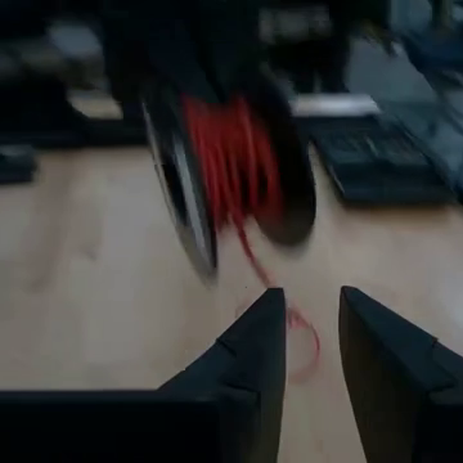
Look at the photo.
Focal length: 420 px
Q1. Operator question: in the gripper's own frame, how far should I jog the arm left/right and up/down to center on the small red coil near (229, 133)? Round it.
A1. 3 cm left, then 4 cm up

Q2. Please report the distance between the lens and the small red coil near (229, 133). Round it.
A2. 16 cm

